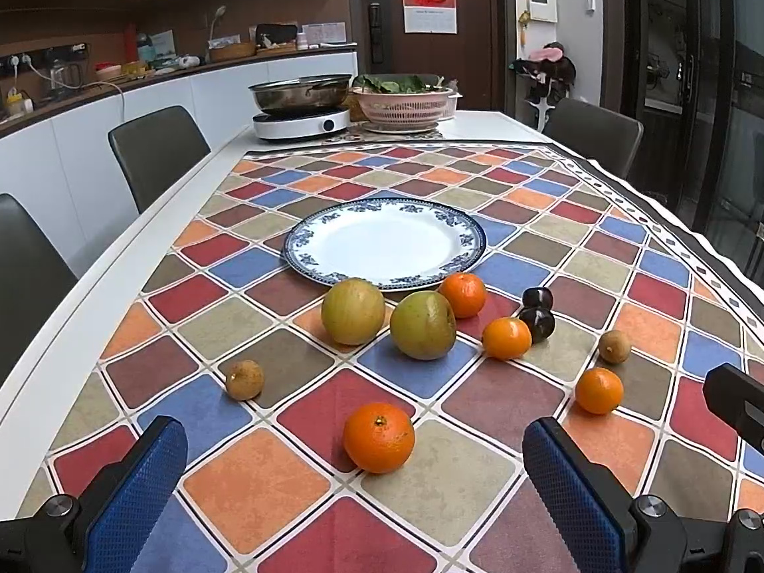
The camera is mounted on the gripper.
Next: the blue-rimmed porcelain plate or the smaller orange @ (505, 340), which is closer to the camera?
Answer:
the smaller orange
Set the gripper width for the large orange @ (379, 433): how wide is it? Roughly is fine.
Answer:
~0.04 meters
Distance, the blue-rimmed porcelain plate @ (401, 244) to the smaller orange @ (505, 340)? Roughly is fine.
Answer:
~0.20 meters
